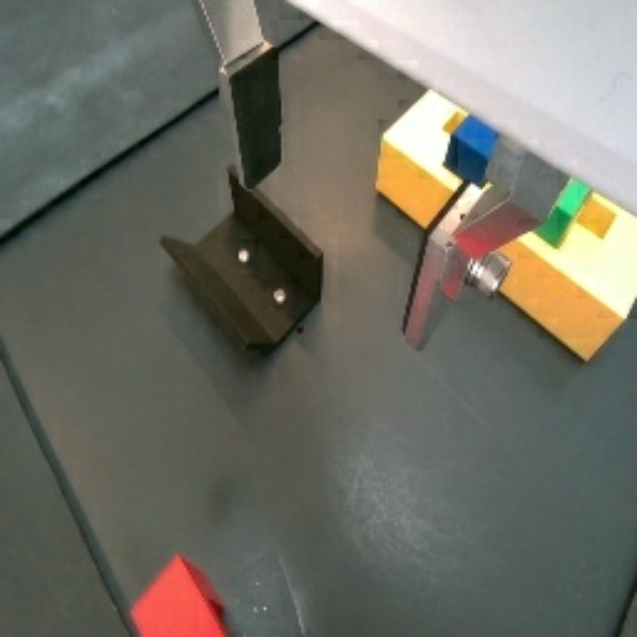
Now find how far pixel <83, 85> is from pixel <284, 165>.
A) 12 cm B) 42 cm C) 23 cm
C
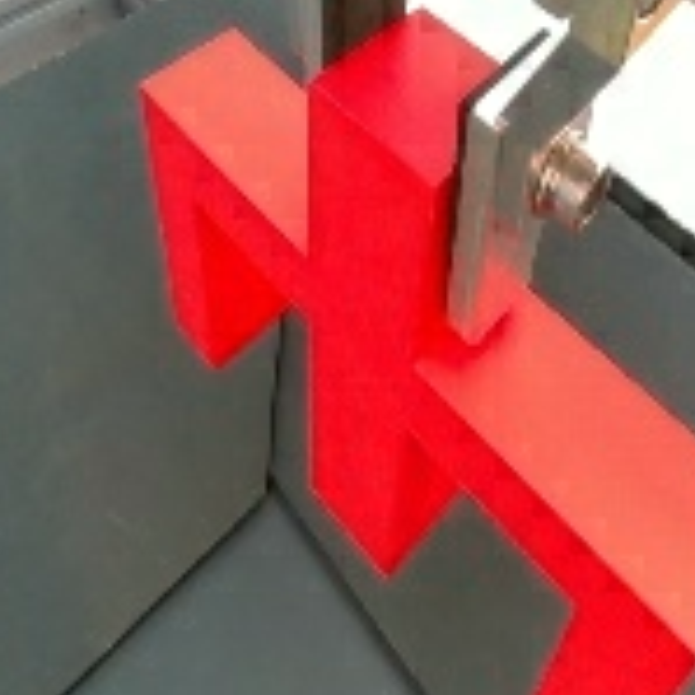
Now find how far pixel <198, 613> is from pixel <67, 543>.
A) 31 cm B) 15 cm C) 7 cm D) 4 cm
C
